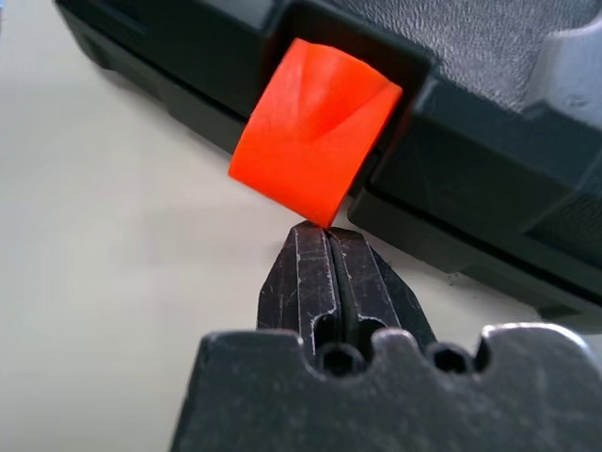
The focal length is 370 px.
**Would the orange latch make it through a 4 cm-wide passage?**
Yes

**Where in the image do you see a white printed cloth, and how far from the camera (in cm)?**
Not in frame

